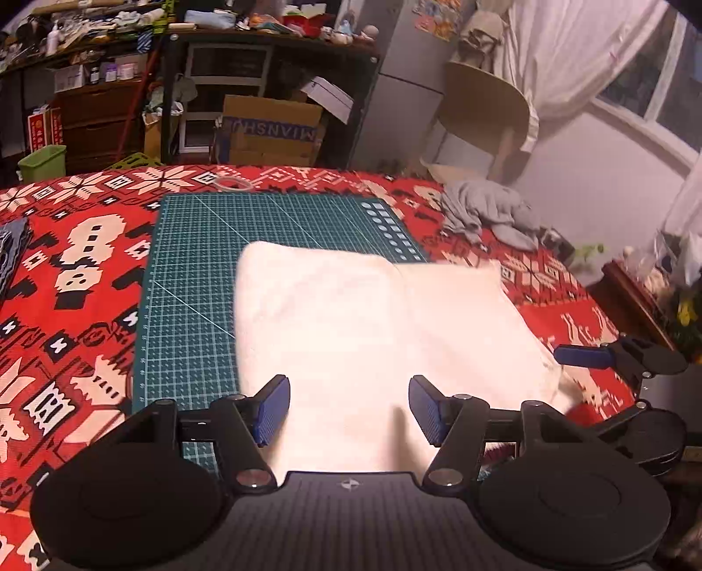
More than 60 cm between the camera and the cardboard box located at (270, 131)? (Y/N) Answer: Y
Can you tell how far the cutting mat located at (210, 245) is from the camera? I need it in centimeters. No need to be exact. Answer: 29 cm
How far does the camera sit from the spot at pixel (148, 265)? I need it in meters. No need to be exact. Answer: 0.25 m
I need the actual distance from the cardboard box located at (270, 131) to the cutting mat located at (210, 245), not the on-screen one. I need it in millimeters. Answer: 1346 mm
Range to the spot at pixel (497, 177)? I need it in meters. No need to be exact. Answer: 0.64 m
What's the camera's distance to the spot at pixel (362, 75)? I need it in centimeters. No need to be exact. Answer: 133 cm
